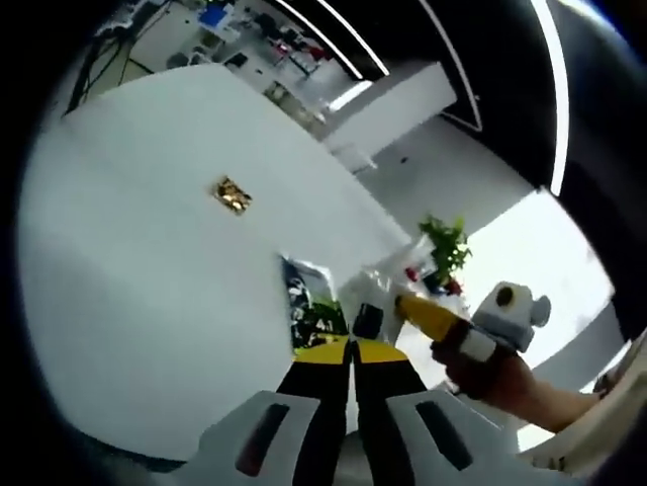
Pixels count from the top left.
I'm trying to figure out if the sachet located at (303, 297) or the green plant located at (445, 247) is closer to the camera. Which?
Answer: the sachet
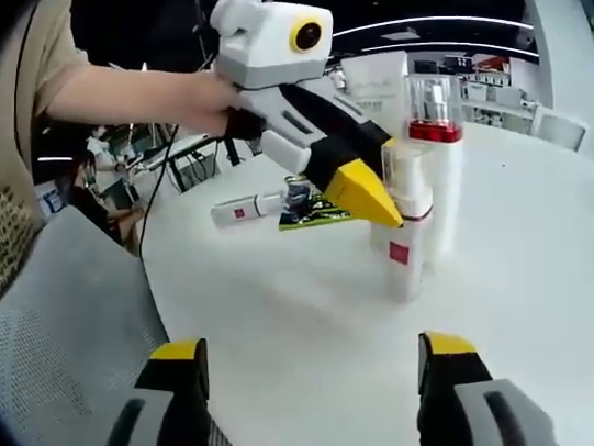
I'm trying to figure out if the flat dark sachet located at (317, 207) or pixel (219, 335) is closer to the camera. Which?
Answer: pixel (219, 335)
